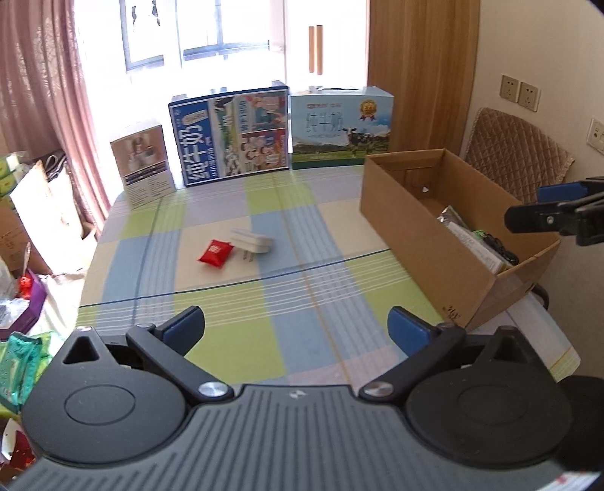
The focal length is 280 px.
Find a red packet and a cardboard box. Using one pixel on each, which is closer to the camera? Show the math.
Red packet: pixel (215, 253), depth ~ 46.3 cm
Cardboard box: pixel (423, 242), depth ~ 39.0 cm
Compare the depths: 39.0 < 46.3
Answer: cardboard box
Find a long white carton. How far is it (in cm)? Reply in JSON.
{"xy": [478, 246], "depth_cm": 36.2}
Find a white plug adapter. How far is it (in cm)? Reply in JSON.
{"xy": [251, 242], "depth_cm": 44.8}
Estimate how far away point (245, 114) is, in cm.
60.2
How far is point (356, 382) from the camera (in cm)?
31.4
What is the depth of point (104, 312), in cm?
38.5
